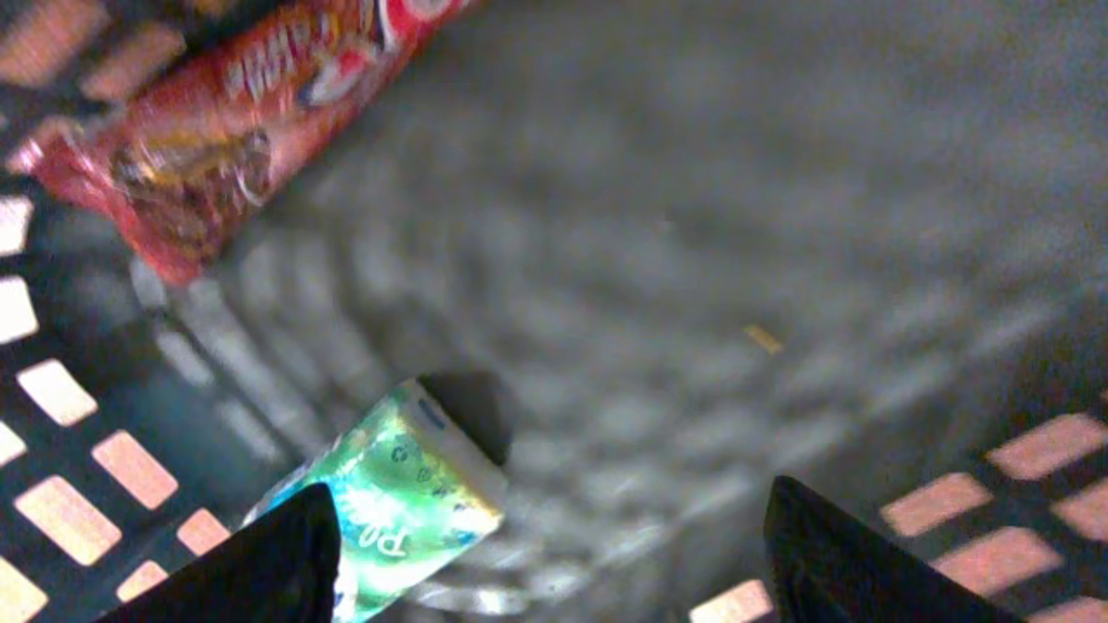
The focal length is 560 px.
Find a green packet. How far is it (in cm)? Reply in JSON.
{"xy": [418, 485], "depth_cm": 16.9}
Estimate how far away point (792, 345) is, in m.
0.18
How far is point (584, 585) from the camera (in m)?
0.21
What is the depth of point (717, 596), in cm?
19.2
